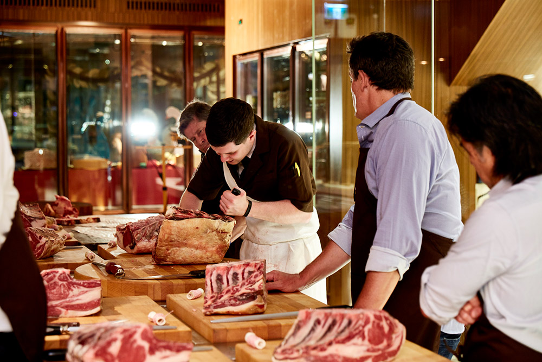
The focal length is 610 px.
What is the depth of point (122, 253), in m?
3.170
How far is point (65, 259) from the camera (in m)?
2.996
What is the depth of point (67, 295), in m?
1.970
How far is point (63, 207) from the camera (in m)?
4.891
